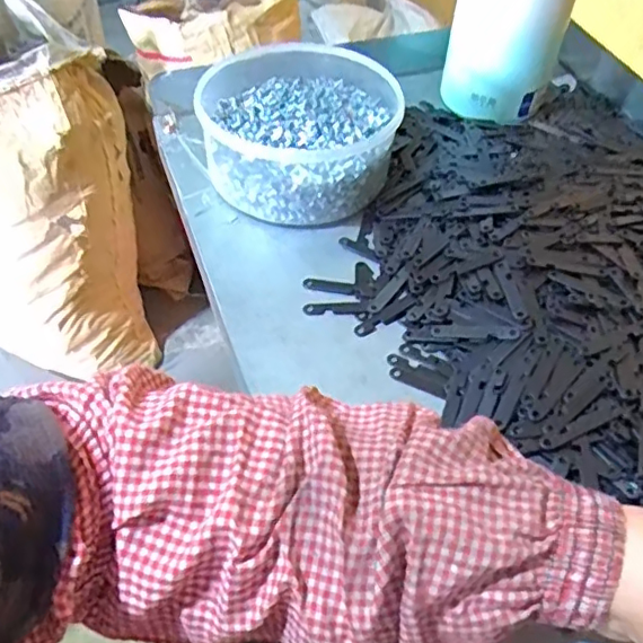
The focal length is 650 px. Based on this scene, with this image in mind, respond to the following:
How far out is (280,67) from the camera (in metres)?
0.536

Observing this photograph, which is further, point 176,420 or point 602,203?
point 602,203

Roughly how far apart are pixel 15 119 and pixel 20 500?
1018mm

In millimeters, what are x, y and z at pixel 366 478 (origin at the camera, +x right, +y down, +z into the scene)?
(18, 65, 266)

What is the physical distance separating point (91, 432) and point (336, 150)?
0.902 feet

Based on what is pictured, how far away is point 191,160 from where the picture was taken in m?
0.539

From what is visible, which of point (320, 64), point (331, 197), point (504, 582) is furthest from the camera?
point (320, 64)

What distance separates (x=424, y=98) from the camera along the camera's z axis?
61.3cm

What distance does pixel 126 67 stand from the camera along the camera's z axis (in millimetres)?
1328

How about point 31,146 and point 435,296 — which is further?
point 31,146

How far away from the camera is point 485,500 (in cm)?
25.1

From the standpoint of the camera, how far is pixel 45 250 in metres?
1.182

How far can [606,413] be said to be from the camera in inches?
14.21

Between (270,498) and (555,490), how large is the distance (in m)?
0.115

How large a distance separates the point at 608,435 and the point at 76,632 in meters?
0.369

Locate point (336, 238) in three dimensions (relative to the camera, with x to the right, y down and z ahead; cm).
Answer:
(1.1, -6.0, 47.4)

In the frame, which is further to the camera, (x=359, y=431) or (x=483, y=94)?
(x=483, y=94)

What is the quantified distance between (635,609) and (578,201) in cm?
31.2

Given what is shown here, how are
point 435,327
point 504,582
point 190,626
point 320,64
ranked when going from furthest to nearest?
point 320,64
point 435,327
point 190,626
point 504,582

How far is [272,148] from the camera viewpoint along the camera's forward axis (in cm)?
47.3

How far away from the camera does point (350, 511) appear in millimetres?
255

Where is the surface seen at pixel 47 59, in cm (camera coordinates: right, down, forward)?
(-43.6, -41.8, 103.5)

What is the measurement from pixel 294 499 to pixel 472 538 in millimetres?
70
